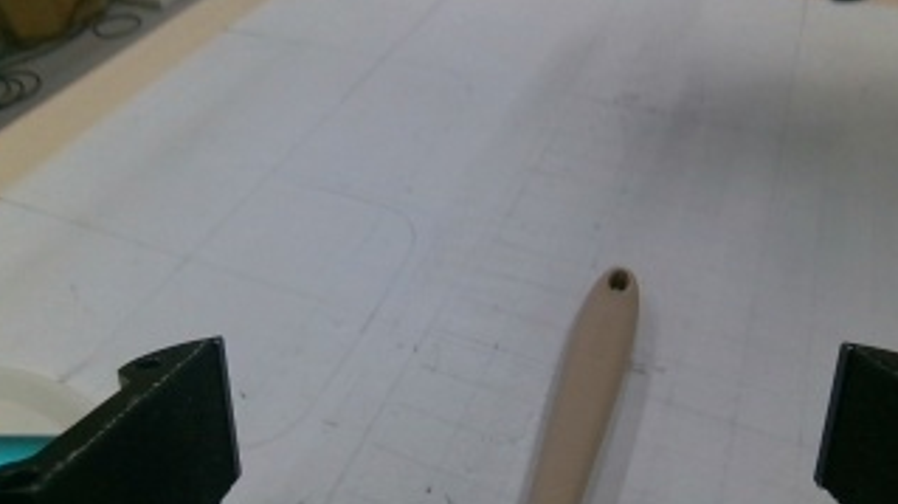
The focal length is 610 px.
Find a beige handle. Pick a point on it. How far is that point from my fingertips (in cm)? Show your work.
Where the fingertips would meet: pixel (520, 363), depth ≈ 11.2 cm
Beige handle: pixel (595, 364), depth ≈ 23.0 cm
Ahead = object depth − fingertip depth = 23.0 − 11.2 = 11.8 cm
Right of the fingertips ≈ 4.0 cm
Down from the fingertips ≈ 0.7 cm
Total distance = √(ahead² + right² + down²) = √(11.8² + 4.0² + 0.7²) = 12.5 cm
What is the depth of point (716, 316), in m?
0.260
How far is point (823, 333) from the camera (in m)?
0.254
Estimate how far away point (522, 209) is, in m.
0.308
